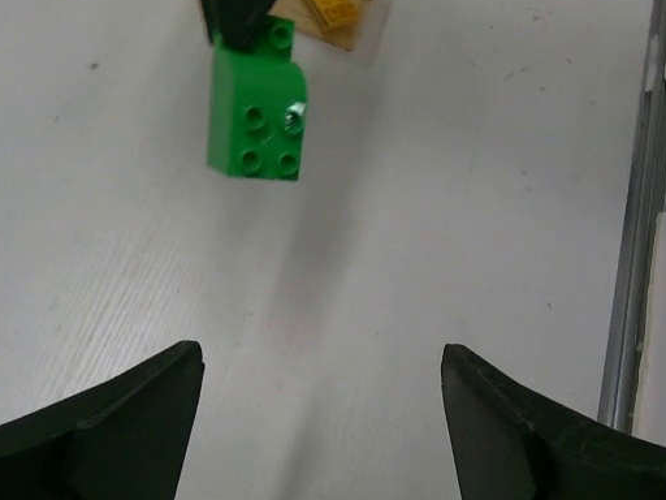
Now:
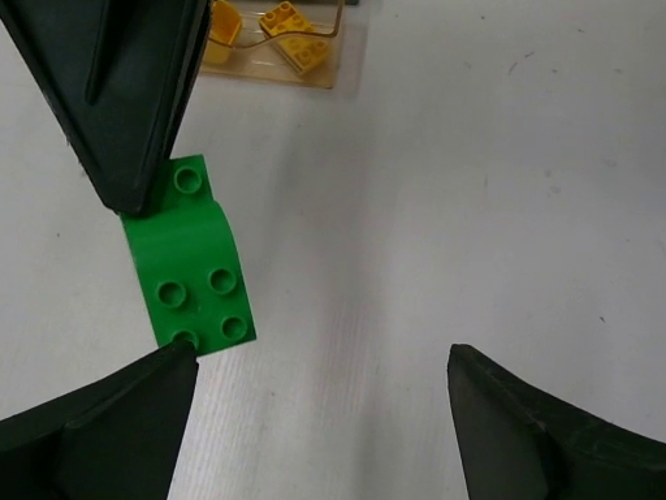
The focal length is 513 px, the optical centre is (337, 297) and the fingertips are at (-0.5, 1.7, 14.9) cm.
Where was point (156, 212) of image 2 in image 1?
[253, 53]
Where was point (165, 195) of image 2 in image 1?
[259, 45]
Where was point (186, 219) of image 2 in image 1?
[275, 64]
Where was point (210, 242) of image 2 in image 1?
[291, 86]
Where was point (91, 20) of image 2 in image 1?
out of view
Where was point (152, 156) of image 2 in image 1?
[265, 4]
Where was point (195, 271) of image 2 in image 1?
[276, 106]
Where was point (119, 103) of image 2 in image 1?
out of view
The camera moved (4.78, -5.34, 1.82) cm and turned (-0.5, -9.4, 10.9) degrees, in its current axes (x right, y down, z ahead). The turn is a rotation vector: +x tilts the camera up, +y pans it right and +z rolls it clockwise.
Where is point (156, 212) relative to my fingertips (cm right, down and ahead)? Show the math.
Match in image 1: (253, 53)
Lens distortion: small
With the camera's turn undone = (253, 53) rotated by (0.5, 9.4, -10.9) degrees = (293, 65)
Shift in y = 65 - 212 = -147 px
Pixels from centre = 65 - 297 = -232 px
Depth = (focal length · move down - pixels from centre · move ahead) / shift = (513 · (-5.34) - (-232) · 1.82) / (-147) = (-2739.42 - (-422.24)) / (-147) = -2317.18 / (-147) = 15.8 cm
Right of the camera = (x - centre x) · depth / focal length = (156 - 337) · 15.8 / 513 = -5.6 cm
Down from the camera = (y - centre y) · depth / focal length = (212 - 297) · 15.8 / 513 = -2.6 cm
Offset = (right, down, depth) - fingertips = (-5.6, -2.6, 15.8) - (-0.5, 1.7, 14.9) = (-5.1, -4.3, 0.9) cm
Between the fingers? no
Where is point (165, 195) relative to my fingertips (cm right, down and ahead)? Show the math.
Match in image 1: (259, 45)
Lens distortion: small
With the camera's turn undone = (259, 45) rotated by (0.5, 9.4, -10.9) degrees = (297, 55)
Shift in y = 55 - 195 = -140 px
Pixels from centre = 55 - 297 = -242 px
Depth = (focal length · move down - pixels from centre · move ahead) / shift = (513 · (-5.34) - (-242) · 1.82) / (-140) = (-2739.42 - (-440.44)) / (-140) = -2298.98 / (-140) = 16.4 cm
Right of the camera = (x - centre x) · depth / focal length = (165 - 337) · 16.4 / 513 = -5.5 cm
Down from the camera = (y - centre y) · depth / focal length = (195 - 297) · 16.4 / 513 = -3.3 cm
Offset = (right, down, depth) - fingertips = (-5.5, -3.3, 16.4) - (-0.5, 1.7, 14.9) = (-5.0, -5.0, 1.5) cm
Between the fingers? no
